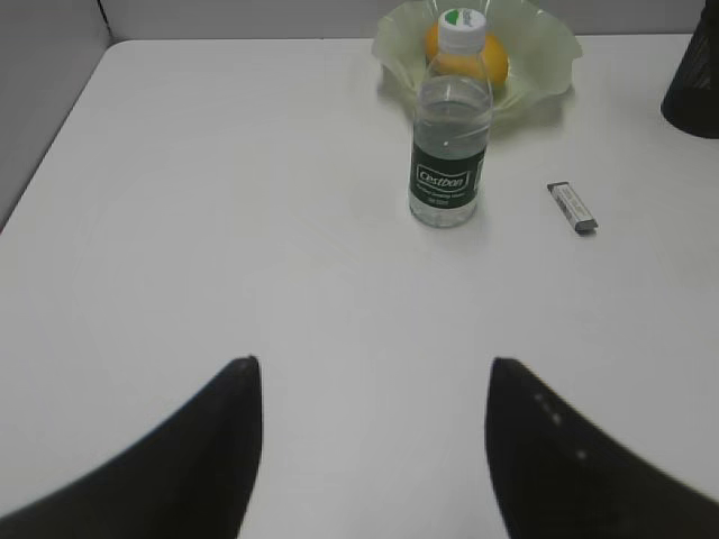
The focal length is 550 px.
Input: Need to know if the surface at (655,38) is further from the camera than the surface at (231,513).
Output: Yes
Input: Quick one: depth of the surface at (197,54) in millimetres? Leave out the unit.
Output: 662
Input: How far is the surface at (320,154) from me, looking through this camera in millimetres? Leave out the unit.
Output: 542
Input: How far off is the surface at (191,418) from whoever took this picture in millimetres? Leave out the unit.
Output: 91
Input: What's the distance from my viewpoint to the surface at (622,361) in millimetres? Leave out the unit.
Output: 389
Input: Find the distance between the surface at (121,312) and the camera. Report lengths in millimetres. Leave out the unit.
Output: 419
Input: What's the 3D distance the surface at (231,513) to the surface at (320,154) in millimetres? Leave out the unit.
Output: 464
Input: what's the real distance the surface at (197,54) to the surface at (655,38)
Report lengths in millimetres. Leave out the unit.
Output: 554
